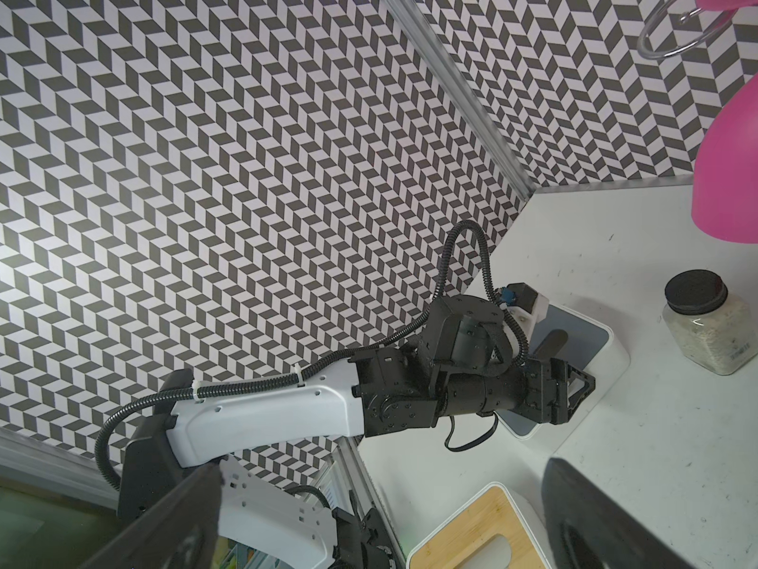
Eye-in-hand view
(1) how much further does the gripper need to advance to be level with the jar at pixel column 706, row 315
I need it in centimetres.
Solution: about 19.7 cm
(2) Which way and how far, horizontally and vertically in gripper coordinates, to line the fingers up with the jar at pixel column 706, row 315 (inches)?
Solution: right 12.5 in; down 2.4 in
